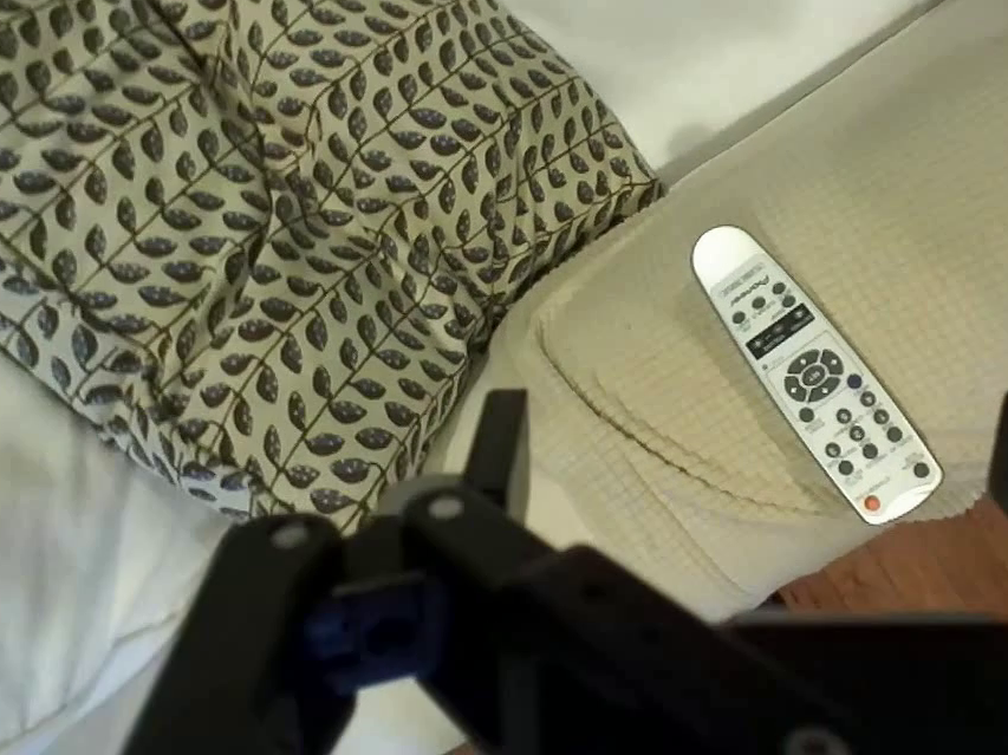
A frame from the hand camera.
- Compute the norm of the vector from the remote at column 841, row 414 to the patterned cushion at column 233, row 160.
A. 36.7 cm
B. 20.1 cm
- A
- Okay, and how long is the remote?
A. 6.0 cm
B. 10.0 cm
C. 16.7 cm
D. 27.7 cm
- C
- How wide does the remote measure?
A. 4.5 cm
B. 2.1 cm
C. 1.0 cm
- A
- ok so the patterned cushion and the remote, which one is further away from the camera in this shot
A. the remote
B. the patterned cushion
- B
